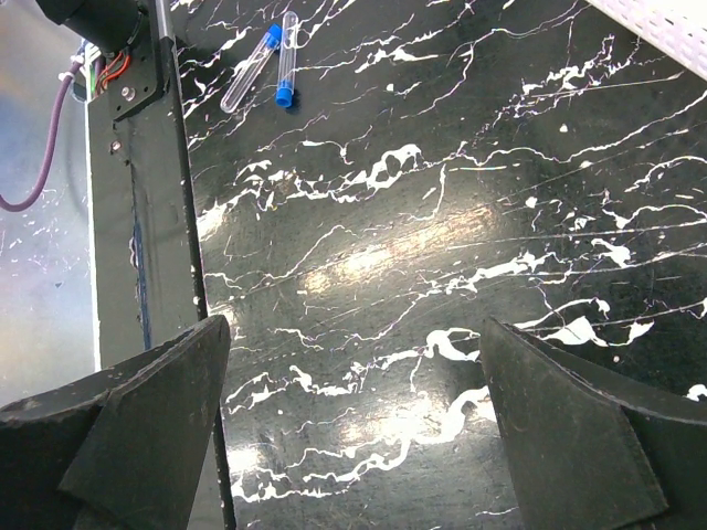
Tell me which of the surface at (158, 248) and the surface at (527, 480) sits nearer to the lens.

the surface at (527, 480)

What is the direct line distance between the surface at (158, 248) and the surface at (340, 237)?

18.4 centimeters

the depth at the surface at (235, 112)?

38.2 centimeters

